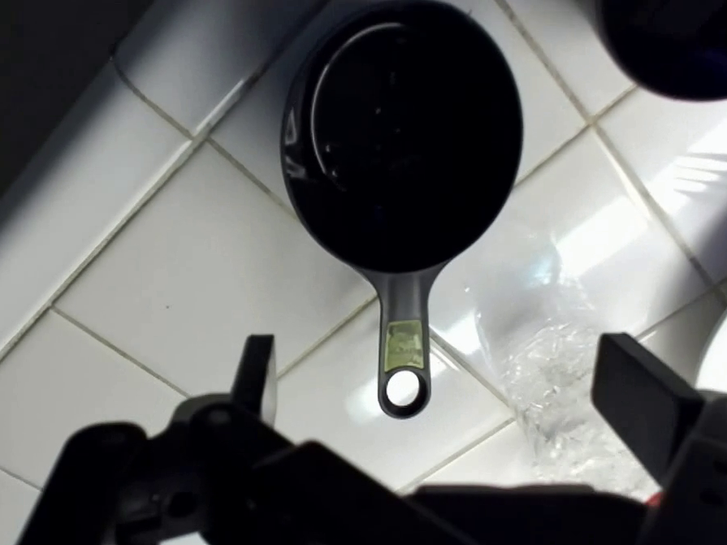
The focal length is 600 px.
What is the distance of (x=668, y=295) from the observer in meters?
0.29

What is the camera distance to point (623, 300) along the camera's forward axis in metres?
0.29

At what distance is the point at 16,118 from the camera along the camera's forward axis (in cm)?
110.5

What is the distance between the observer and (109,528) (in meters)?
0.08

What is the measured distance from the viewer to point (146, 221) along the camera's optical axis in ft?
0.81

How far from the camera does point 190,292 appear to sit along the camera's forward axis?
0.883 feet

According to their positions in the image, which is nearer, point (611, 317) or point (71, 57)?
point (611, 317)

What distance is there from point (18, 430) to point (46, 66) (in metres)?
0.97

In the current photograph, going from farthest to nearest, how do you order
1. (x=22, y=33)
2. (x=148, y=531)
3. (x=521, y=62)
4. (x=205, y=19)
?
(x=22, y=33) → (x=521, y=62) → (x=205, y=19) → (x=148, y=531)

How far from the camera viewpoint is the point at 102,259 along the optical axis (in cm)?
25.5

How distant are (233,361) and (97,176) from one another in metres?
0.11

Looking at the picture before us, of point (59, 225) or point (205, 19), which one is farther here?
point (59, 225)

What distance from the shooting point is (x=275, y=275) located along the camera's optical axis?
269mm

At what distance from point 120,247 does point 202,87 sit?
81 mm

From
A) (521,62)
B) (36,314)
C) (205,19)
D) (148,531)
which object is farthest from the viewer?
(36,314)

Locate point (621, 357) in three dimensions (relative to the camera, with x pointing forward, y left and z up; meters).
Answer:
(0.150, -0.063, -0.021)

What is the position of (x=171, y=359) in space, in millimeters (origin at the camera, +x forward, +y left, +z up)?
(288, 95, -43)

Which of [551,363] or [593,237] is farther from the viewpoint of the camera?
[551,363]

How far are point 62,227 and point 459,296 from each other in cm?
17.9

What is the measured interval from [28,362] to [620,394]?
0.26 meters

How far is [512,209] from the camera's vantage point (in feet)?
0.86

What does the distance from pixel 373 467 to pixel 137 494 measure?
0.26 m

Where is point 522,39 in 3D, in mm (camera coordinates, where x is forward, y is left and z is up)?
(225, -58, 86)
